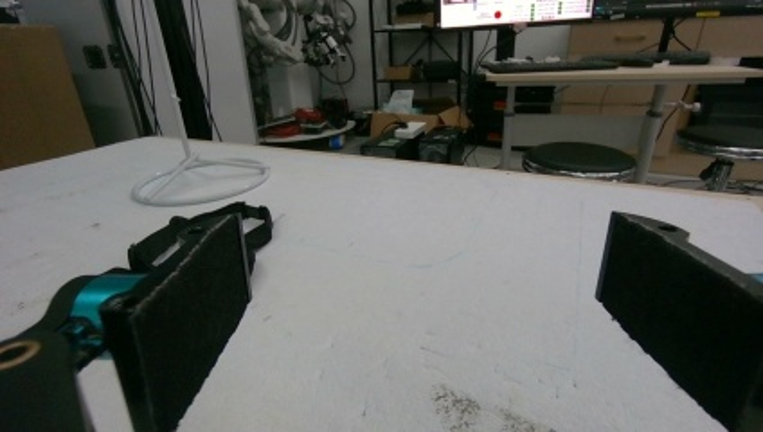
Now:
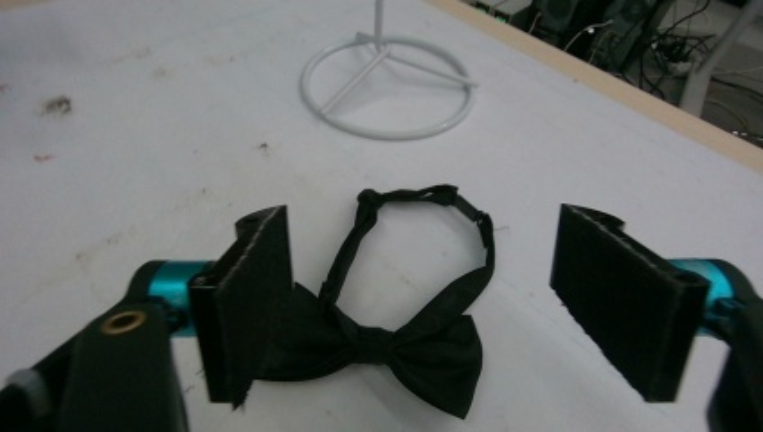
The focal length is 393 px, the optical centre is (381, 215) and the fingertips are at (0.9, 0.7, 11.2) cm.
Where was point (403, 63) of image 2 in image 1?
[213, 169]
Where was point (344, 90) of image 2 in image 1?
[166, 187]
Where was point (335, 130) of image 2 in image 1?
[159, 207]
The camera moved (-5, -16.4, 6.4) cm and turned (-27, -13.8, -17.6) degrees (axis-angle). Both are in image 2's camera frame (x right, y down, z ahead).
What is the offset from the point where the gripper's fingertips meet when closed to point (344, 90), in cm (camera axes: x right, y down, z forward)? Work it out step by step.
Same point in image 1: (166, 187)
Lens distortion: small
With the camera's turn undone = (166, 187) rotated by (27, 13.8, 17.6) degrees = (298, -66)
Shift in y = -66 - 90 = -156 px
Pixels from centre = -66 - 215 = -281 px
Depth = (focal length * move down - pixels from centre * move ahead) / shift = (393 * (-16.4) - (-281) * 6.4) / (-156) = (-6445.2 - (-1798.4)) / (-156) = -4646.8 / (-156) = 29.8 cm
Right of the camera = (x - centre x) * depth / focal length = (344 - 381) * 29.8 / 393 = -2.8 cm
Down from the camera = (y - centre y) * depth / focal length = (90 - 215) * 29.8 / 393 = -9.5 cm
From the fingertips = (right, down, depth) - fingertips = (-2.8, -9.5, 29.8) - (0.9, 0.7, 11.2) = (-3.7, -10.2, 18.6) cm
Between the fingers? no
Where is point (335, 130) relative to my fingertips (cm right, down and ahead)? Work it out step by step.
Same point in image 1: (159, 207)
Lens distortion: small
With the camera's turn undone = (159, 207) rotated by (27, 13.8, 17.6) degrees = (288, -43)
Shift in y = -43 - 130 = -173 px
Pixels from centre = -43 - 215 = -258 px
Depth = (focal length * move down - pixels from centre * move ahead) / shift = (393 * (-16.4) - (-258) * 6.4) / (-173) = (-6445.2 - (-1651.2)) / (-173) = -4794 / (-173) = 27.7 cm
Right of the camera = (x - centre x) * depth / focal length = (335 - 381) * 27.7 / 393 = -3.2 cm
Down from the camera = (y - centre y) * depth / focal length = (130 - 215) * 27.7 / 393 = -6.0 cm
From the fingertips = (right, down, depth) - fingertips = (-3.2, -6.0, 27.7) - (0.9, 0.7, 11.2) = (-4.1, -6.7, 16.5) cm
Between the fingers? no
